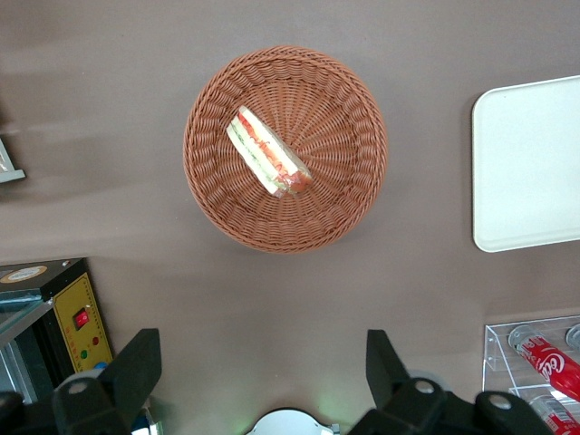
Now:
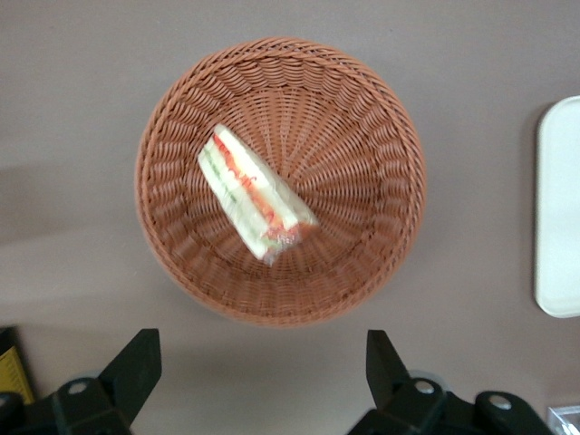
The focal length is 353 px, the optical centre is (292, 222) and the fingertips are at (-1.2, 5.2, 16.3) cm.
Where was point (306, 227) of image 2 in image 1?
[303, 176]
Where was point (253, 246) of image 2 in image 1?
[267, 186]
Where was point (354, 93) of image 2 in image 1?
[338, 85]
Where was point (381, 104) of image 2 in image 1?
[356, 93]
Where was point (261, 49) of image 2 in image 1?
[273, 53]
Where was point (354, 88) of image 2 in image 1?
[338, 81]
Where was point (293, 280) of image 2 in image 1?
[293, 221]
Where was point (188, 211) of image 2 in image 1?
[218, 170]
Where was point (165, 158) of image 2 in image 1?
[203, 129]
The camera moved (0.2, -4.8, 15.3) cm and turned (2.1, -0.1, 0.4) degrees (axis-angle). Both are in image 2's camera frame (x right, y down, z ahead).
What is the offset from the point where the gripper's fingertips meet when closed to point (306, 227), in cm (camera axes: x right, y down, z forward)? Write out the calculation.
In image 1: (303, 176)
Lens distortion: small
Without the rotation = (303, 176) rotated by (-2.1, 0.1, -0.4) degrees = (303, 189)
Disparity in y = 189 − 227 = -38 px
Pixels from centre = 189 − 222 = -33 px
Depth = (focal length × move down − pixels from centre × move ahead) / disparity = (353 × (-4.8) − (-33) × 15.3) / (-38) = (-1694.4 − (-504.9)) / (-38) = -1189.5 / (-38) = 31.3 cm
Right of the camera = (x − centre x) × depth / focal length = (306 − 292) × 31.3 / 353 = 1.2 cm
Down from the camera = (y − centre y) × depth / focal length = (227 − 222) × 31.3 / 353 = 0.4 cm
Offset = (right, down, depth) − fingertips = (1.2, 0.4, 31.3) − (-1.2, 5.2, 16.3) = (2.4, -4.8, 15.0) cm
Is that point where the fingertips would close? no
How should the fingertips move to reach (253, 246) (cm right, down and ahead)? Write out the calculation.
In image 1: (267, 186)
Lens distortion: small
Without the rotation = (267, 186) rotated by (-2.1, 0.1, -0.4) degrees = (267, 199)
Disparity in y = 199 − 246 = -47 px
Pixels from centre = 199 − 222 = -23 px
Depth = (focal length × move down − pixels from centre × move ahead) / disparity = (353 × (-4.8) − (-23) × 15.3) / (-47) = (-1694.4 − (-351.9)) / (-47) = -1342.5 / (-47) = 28.6 cm
Right of the camera = (x − centre x) × depth / focal length = (253 − 292) × 28.6 / 353 = -3.2 cm
Down from the camera = (y − centre y) × depth / focal length = (246 − 222) × 28.6 / 353 = 1.9 cm
Offset = (right, down, depth) − fingertips = (-3.2, 1.9, 28.6) − (-1.2, 5.2, 16.3) = (-2.0, -3.3, 12.3) cm
Is that point where the fingertips would close? no
